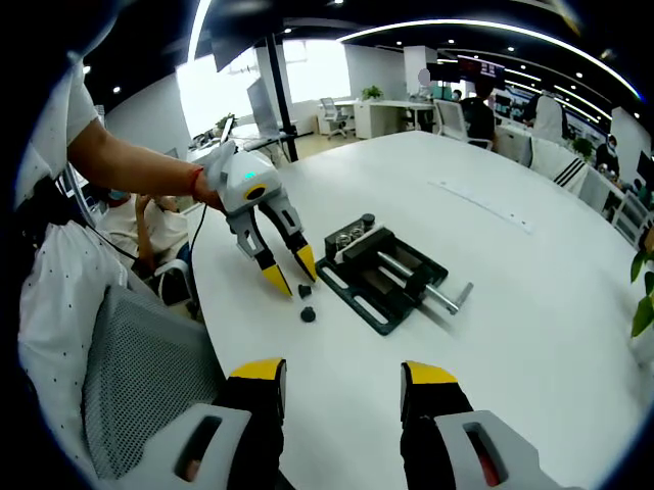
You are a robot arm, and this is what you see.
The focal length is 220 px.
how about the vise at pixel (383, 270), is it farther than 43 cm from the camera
nope
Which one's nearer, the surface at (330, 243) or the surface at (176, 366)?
surface at (176, 366)
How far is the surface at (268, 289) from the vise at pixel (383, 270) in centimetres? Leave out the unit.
17
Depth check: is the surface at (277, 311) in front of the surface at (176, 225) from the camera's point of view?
yep
